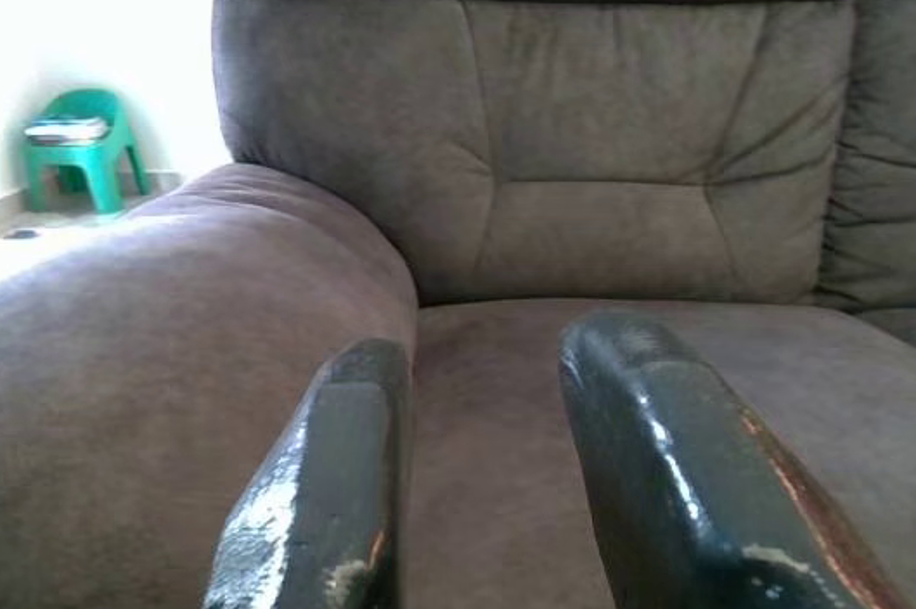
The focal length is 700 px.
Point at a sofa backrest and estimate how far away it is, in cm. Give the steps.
Position in the image: (574, 128)
Endpoints: (224, 131), (838, 131)
Apparent span = 838 - 224 = 614 px
Actual span ≈ 67.5 cm
Distance = focal length * actual span / apparent span = 700 * 67.5 / 614 = 77.0 cm
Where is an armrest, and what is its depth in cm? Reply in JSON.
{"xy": [47, 461], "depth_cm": 27.6}
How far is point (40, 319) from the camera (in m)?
0.350
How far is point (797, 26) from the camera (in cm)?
74.0
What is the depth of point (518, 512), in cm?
42.1
